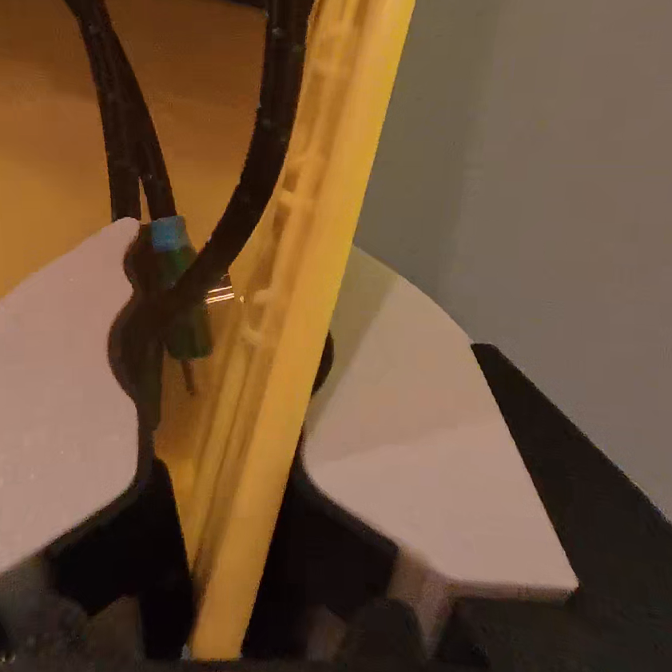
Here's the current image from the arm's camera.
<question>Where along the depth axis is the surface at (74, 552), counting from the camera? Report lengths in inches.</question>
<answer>I'd say 2.6 inches.</answer>
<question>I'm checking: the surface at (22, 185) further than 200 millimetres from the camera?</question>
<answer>no</answer>
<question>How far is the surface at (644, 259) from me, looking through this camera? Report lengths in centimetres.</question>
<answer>19.5 centimetres or so.</answer>
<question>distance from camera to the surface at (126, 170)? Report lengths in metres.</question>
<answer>It's 0.140 metres away.</answer>
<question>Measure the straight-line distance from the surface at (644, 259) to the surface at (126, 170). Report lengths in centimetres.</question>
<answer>approx 14.3 centimetres</answer>
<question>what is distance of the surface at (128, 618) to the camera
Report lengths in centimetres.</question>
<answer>Roughly 9.7 centimetres.</answer>
